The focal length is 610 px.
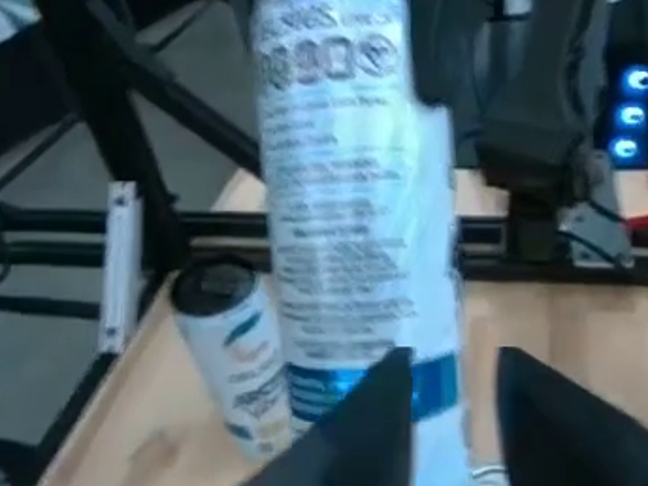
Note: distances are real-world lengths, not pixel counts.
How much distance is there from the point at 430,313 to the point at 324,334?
3.0cm

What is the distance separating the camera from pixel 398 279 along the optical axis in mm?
167

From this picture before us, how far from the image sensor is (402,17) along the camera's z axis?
0.163 meters

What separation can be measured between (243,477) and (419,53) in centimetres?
36.3

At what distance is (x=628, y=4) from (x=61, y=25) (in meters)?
1.937

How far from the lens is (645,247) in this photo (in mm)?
526

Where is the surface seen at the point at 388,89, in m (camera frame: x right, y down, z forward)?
(0.018, -0.040, 0.163)

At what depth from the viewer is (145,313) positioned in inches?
23.83

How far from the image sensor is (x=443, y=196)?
0.173m

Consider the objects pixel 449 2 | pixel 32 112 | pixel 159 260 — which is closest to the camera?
pixel 449 2

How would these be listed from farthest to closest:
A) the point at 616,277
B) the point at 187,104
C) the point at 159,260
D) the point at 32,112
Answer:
the point at 32,112 > the point at 159,260 > the point at 187,104 > the point at 616,277

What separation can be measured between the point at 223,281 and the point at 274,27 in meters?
0.225

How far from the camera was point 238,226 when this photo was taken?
663 mm

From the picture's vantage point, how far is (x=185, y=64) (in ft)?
10.366

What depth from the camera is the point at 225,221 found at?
669 mm

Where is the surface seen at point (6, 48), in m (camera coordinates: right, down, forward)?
(-1.350, -0.836, 2.888)

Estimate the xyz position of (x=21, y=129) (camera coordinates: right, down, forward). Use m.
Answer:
(-1.366, -0.516, 3.041)

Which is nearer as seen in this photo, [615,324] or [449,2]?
[449,2]

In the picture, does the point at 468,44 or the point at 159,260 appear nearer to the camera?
the point at 468,44

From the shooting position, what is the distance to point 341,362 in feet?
0.566

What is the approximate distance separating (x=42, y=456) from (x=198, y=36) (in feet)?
10.653

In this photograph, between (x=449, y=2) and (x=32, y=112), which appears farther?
(x=32, y=112)

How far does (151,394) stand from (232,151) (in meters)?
0.214
